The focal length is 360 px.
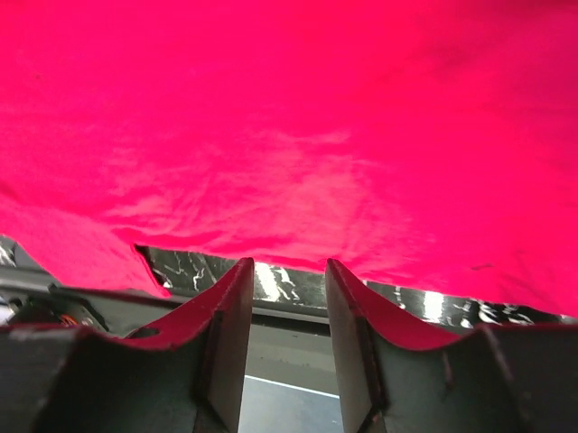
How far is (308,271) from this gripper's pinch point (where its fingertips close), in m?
0.139

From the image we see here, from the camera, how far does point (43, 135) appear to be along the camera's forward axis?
281 mm

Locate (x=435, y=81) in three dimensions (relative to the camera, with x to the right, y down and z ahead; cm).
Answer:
(6.8, -6.6, 16.7)

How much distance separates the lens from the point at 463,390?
38mm

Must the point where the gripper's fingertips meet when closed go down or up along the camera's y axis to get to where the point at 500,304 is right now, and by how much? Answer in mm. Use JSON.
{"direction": "down", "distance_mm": 40}

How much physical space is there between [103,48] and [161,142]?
65 mm

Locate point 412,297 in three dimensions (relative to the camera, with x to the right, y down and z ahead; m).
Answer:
(0.092, 0.059, 0.272)

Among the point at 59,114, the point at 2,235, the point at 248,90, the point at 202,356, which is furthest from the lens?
the point at 2,235

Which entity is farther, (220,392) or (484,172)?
(484,172)

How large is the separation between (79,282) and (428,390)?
497mm

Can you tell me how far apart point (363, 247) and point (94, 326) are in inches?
17.25

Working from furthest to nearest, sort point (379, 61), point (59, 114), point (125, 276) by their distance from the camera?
point (125, 276), point (59, 114), point (379, 61)

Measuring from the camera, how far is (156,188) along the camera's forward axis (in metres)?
0.280

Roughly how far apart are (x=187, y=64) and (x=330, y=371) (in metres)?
0.327

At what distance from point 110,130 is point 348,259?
19.7cm

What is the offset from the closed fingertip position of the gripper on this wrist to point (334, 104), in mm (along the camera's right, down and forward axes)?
(24, -82, 41)

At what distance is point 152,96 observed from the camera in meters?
0.222

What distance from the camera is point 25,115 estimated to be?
27.2 cm

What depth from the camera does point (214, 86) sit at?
0.204 m

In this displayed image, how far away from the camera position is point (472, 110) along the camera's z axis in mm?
170

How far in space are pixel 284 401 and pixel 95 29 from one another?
46.7cm

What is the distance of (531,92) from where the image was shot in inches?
6.20

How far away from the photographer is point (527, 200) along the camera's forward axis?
7.52 inches

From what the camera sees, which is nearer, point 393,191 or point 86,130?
point 393,191

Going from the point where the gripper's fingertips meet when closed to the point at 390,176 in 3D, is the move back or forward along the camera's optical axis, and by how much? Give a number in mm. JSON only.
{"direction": "forward", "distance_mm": 59}

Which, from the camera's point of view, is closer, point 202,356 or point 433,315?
point 202,356

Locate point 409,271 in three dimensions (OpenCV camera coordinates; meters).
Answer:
(0.083, 0.036, 0.252)
